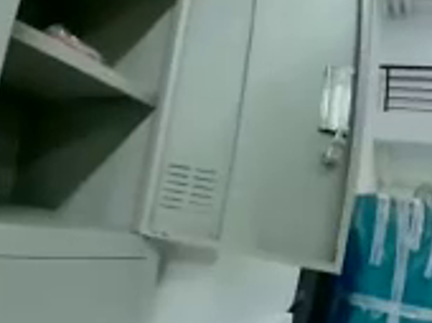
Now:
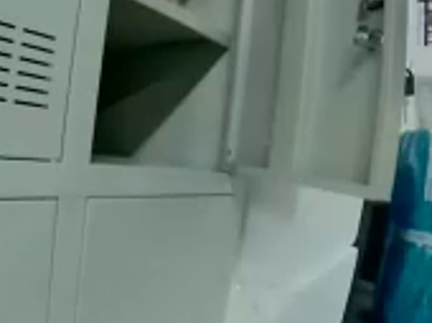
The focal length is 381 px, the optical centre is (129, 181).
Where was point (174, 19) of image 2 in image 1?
[95, 77]
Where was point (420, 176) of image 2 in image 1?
[366, 241]
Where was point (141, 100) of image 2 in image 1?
[67, 154]
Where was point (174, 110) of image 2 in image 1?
[98, 167]
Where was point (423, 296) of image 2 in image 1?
out of view
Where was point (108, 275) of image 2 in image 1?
out of view
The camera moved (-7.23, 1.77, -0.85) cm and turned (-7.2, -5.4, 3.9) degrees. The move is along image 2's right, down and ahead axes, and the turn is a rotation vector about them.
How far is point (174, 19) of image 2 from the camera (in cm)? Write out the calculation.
Match in image 1: (95, 77)
Lens distortion: too large to triangulate
Depth by eye ≈ 47.5 cm
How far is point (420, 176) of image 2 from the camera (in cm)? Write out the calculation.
Match in image 1: (366, 241)
Lens distortion: too large to triangulate
Depth by eye ≈ 121.9 cm
